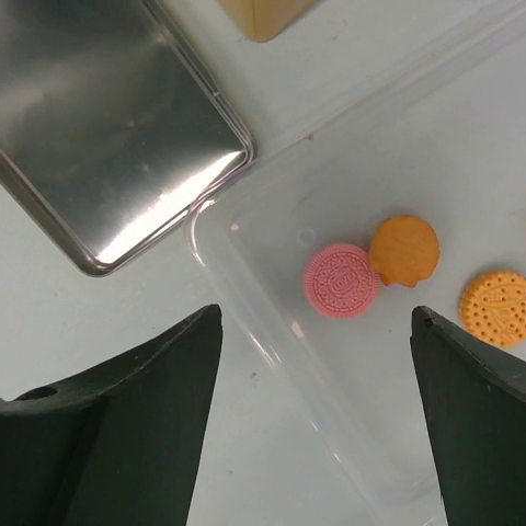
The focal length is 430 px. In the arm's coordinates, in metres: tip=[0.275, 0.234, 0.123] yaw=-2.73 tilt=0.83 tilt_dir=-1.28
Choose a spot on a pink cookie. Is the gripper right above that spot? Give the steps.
Pink cookie: pixel (341, 284)
Where the gripper would land: (295, 282)
Offset right in the image ≈ 0.027 m
Offset up in the image ≈ -0.002 m
Image right, in the arm's axes = (cos(yaw), sin(yaw)) = (cos(-2.73), sin(-2.73)) = (-0.916, -0.400)
Image up, in the arm's axes = (-sin(yaw), cos(yaw)) = (0.400, -0.916)
Move = offset right × image right + offset up × image up = 0.027 × (-0.916, -0.400) + (-0.002) × (0.400, -0.916) = (-0.026, -0.009) m
New position = tip + move = (0.275, 0.234) + (-0.026, -0.009) = (0.249, 0.225) m
Length of the move = √((-0.026)² + (-0.009)²) = 0.028 m
Lined up (within 0.02 m)? 0.028 ≥ 0.02, so no
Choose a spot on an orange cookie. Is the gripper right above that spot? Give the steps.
Orange cookie: pixel (500, 306)
Where the gripper would land: (295, 282)
Offset right in the image ≈ 0.123 m
Offset up in the image ≈ -0.016 m
Image right, in the arm's axes = (cos(yaw), sin(yaw)) = (cos(-2.73), sin(-2.73)) = (-0.916, -0.400)
Image up, in the arm's axes = (-sin(yaw), cos(yaw)) = (0.400, -0.916)
Move = offset right × image right + offset up × image up = 0.123 × (-0.916, -0.400) + (-0.016) × (0.400, -0.916) = (-0.119, -0.035) m
New position = tip + move = (0.275, 0.234) + (-0.119, -0.035) = (0.156, 0.199) m
Length of the move = √((-0.119)² + (-0.035)²) = 0.124 m
Lined up (within 0.02 m)? 0.124 ≥ 0.02, so no
